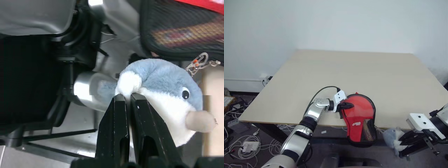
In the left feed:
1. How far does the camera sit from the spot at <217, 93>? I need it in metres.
About 0.179m.
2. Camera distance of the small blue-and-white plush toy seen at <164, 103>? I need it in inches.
About 3.9in.
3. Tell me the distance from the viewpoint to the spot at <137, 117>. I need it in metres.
About 0.071m.
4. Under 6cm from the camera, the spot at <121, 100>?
No.
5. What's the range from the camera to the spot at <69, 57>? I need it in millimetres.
About 278mm.
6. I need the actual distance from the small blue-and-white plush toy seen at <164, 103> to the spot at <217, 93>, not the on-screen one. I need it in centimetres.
About 12.8cm.
